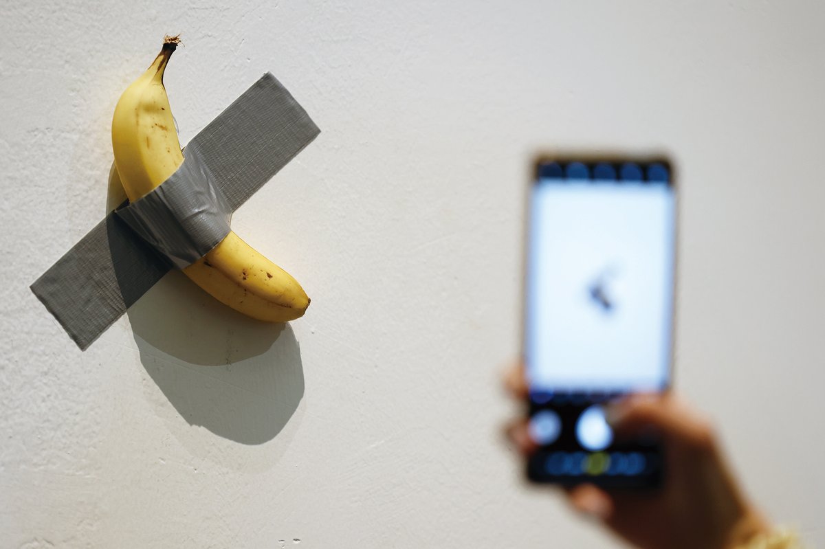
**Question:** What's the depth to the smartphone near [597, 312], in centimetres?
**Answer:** 63.1 centimetres

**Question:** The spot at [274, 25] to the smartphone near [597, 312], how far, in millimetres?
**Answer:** 255 millimetres

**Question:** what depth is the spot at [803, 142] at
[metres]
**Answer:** 0.751 metres

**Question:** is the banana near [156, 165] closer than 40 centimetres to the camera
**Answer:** nope

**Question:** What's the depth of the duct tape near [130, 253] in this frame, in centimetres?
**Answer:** 66.0 centimetres

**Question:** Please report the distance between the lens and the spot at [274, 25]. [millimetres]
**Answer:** 685 millimetres

